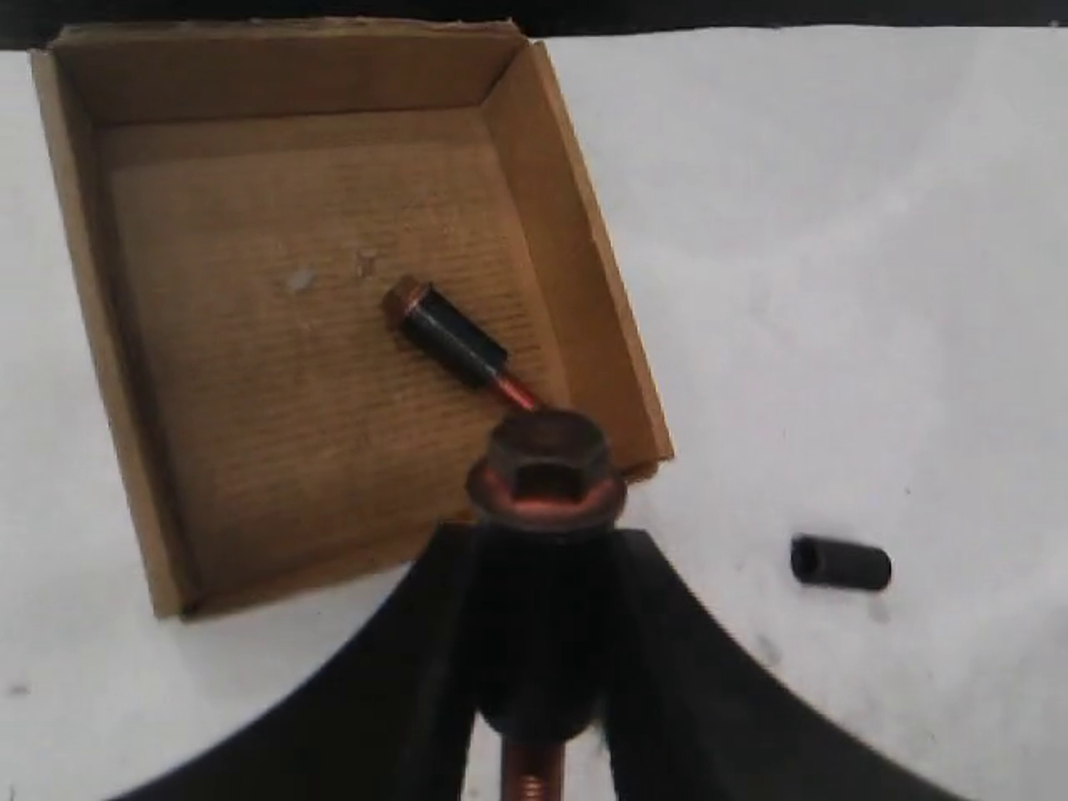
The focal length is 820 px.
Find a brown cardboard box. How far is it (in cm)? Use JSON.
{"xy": [257, 174], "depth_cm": 27.7}
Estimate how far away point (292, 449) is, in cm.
25.8
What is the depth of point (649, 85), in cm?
35.6
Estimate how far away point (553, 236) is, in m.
0.292
